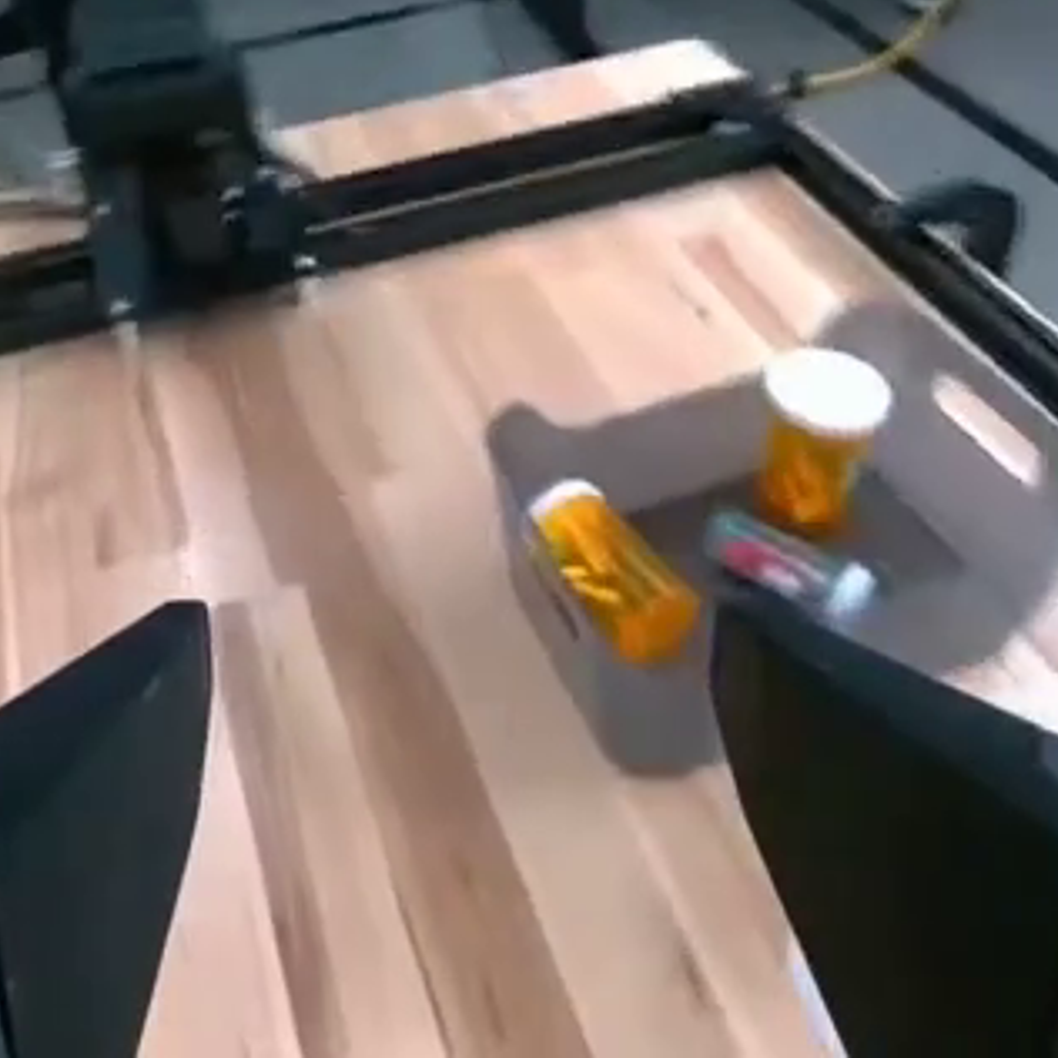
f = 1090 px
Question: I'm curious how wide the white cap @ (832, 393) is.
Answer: It's about 5 cm across.

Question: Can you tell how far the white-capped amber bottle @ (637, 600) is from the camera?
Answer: Around 41 cm.

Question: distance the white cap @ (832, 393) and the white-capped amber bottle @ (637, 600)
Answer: It's about 12 cm.

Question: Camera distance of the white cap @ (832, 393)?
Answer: It's about 44 cm away.

